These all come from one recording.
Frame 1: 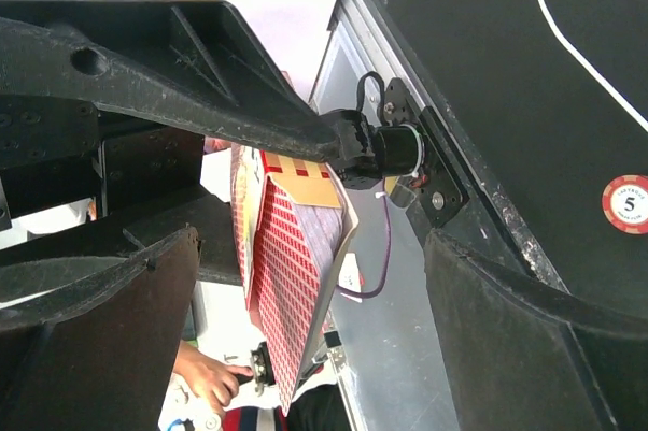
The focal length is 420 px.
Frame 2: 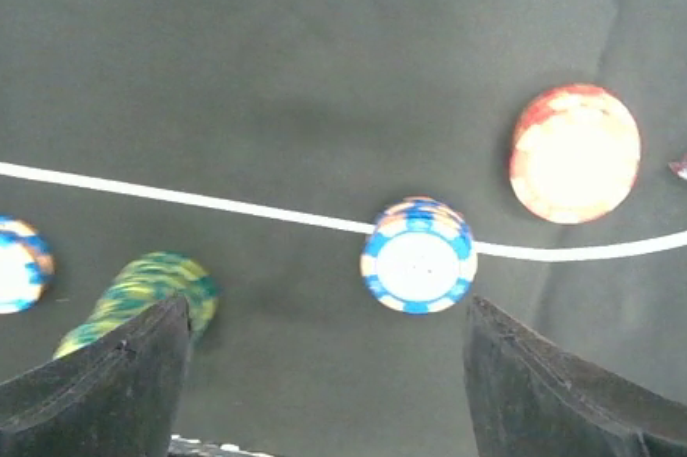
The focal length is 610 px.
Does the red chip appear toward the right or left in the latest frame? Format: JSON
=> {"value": "right"}
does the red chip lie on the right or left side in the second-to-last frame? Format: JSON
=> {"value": "right"}
